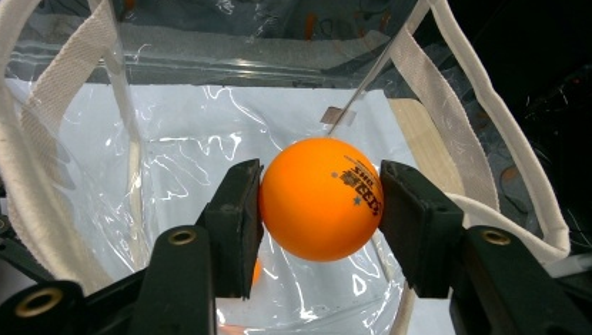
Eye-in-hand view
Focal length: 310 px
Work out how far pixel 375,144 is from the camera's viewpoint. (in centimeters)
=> 41.5 cm
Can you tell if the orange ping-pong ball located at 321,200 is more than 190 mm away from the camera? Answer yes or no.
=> No
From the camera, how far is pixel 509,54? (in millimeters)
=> 1186 mm
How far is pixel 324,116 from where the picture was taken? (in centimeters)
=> 36.0 cm
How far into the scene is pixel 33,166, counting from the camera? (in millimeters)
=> 89 mm
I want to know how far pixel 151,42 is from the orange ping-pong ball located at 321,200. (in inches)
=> 10.2 in
